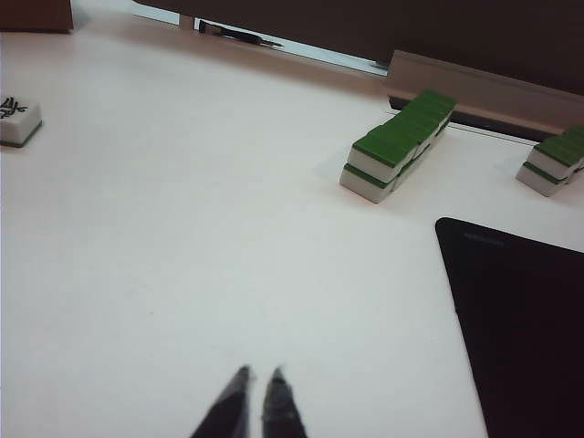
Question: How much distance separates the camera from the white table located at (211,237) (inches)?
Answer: 11.8

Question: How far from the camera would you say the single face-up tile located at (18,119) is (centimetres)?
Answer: 31.9

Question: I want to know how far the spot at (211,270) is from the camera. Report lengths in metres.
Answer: 0.274

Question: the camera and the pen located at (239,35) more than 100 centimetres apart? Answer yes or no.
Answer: No.

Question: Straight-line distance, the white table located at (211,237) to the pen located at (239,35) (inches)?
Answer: 18.8

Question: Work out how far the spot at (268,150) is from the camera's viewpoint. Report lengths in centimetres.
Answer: 41.6

